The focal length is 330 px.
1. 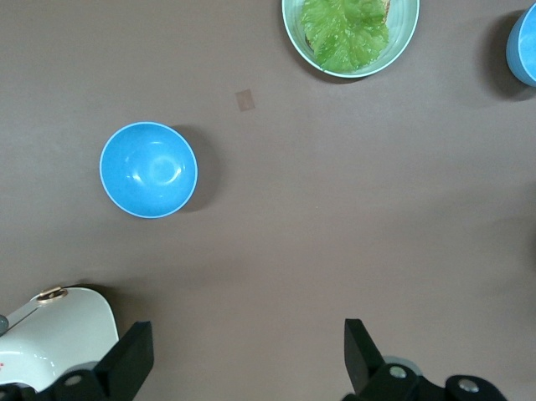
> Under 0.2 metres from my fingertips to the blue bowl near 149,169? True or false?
false
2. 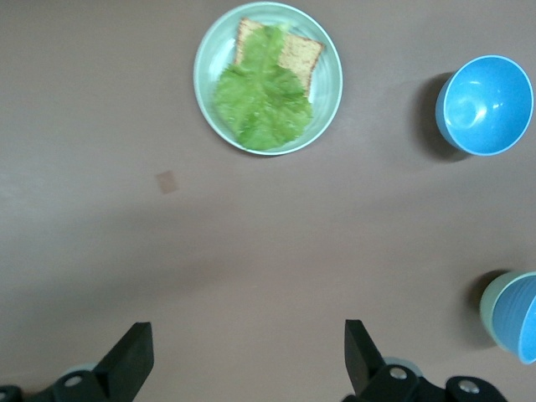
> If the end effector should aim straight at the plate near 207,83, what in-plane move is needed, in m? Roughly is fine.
left by 0.08 / up by 0.20
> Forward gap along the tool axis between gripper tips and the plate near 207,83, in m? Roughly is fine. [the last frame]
0.29
